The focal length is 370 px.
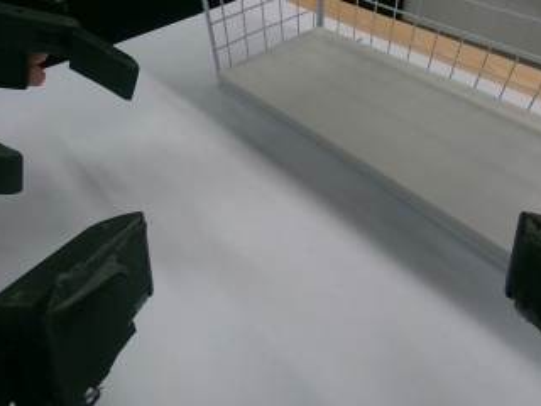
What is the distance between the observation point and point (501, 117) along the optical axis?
302 millimetres

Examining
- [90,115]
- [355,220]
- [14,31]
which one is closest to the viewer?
[14,31]

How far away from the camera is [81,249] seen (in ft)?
0.232

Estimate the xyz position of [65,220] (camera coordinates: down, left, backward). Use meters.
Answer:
(0.013, 0.154, -0.286)

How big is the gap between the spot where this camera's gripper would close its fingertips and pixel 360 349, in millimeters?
124

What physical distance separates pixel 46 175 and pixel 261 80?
0.693 feet

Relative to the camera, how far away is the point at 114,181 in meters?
0.311

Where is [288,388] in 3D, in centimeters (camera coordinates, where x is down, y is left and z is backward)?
(9.8, -1.0, -19.5)

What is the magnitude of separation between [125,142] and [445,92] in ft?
0.982

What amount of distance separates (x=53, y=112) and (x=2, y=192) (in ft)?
0.901

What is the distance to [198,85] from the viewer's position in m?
0.400

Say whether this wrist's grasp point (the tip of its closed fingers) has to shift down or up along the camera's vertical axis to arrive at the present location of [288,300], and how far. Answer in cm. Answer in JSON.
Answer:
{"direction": "down", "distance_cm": 5.4}

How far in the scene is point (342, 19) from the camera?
0.485m

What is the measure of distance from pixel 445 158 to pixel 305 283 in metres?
0.148

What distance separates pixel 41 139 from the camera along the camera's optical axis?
1.164 ft

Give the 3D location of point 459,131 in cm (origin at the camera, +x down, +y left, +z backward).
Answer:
(-6.0, -15.7, -29.5)

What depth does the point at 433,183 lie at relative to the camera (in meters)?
0.260

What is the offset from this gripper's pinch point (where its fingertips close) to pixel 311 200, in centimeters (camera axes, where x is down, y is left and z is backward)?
(-0.8, -1.5, -16.8)

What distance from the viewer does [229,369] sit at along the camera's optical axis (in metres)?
0.204

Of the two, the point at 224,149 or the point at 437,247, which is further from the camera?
the point at 224,149

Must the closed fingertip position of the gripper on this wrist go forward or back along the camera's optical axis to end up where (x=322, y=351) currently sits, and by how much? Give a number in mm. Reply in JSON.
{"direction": "forward", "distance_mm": 94}

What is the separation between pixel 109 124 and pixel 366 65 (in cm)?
26.4

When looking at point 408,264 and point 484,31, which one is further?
point 484,31

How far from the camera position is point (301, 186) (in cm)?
29.0

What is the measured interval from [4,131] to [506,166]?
0.446 metres

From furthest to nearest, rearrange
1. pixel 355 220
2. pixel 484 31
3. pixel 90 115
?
pixel 484 31 → pixel 90 115 → pixel 355 220
